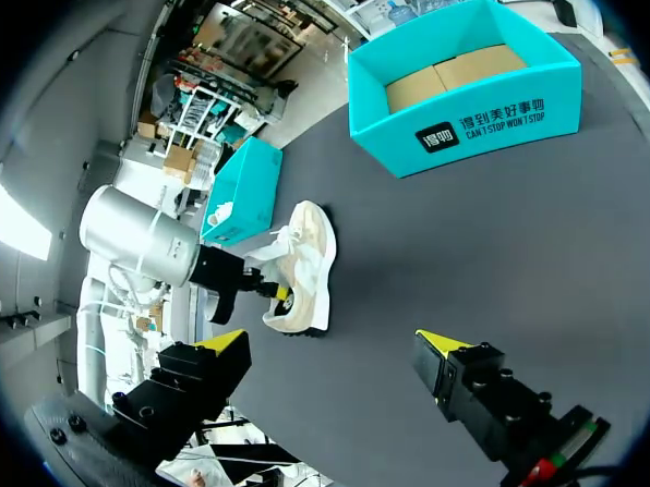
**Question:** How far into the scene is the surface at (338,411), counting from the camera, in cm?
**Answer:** 36.4

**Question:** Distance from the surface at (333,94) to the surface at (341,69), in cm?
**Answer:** 50.6

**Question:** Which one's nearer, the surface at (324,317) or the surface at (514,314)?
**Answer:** surface at (514,314)

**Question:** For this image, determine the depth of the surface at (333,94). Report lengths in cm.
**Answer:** 216.9

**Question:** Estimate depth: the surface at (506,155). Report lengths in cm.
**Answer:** 25.4

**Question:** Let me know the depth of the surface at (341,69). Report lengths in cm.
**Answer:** 222.7

